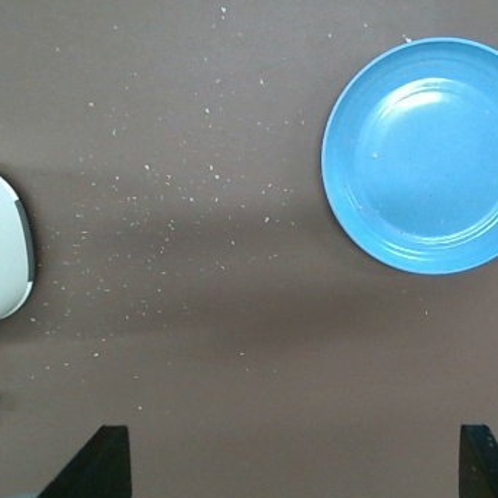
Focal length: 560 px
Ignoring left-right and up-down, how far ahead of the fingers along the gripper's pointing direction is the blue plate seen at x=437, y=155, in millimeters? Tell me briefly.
Something like 333 mm.
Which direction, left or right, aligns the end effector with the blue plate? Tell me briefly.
My answer: right.
